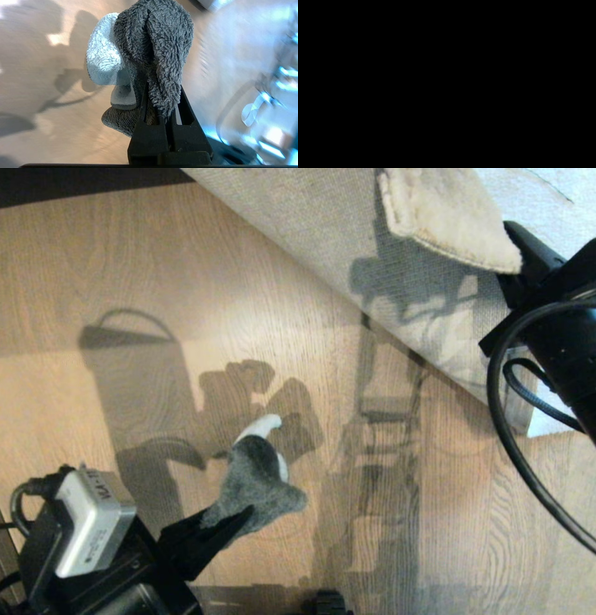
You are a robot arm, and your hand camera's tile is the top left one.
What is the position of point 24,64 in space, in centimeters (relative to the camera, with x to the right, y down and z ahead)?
(-20.9, -3.5, 24.7)

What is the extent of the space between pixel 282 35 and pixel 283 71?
0.412 m

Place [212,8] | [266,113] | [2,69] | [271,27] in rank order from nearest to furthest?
[2,69] → [212,8] → [271,27] → [266,113]

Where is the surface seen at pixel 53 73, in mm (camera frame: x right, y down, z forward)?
(-180, -24, 277)

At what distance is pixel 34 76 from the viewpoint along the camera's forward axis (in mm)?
261

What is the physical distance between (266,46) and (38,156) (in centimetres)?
117.2

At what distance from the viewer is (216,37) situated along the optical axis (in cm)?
56.9

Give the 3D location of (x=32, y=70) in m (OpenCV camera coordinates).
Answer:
(-0.203, -0.027, 0.256)

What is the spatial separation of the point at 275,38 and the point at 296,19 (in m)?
0.365

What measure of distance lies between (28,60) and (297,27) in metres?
1.704

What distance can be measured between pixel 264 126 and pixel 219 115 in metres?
0.982

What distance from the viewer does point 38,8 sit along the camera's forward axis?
239 millimetres

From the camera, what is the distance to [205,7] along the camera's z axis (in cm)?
46.6

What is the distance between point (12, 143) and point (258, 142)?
182.3cm

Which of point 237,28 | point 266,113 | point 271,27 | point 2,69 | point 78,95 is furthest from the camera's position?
point 266,113

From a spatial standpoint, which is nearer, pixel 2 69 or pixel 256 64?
pixel 2 69

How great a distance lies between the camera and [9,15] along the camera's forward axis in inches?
8.72

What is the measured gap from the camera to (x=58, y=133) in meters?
0.313

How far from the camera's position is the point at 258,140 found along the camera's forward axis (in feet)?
4.643

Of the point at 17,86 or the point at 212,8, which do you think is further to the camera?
the point at 212,8

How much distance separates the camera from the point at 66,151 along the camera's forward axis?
334 mm

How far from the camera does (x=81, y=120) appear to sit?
338 millimetres

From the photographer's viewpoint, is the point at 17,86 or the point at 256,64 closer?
the point at 17,86
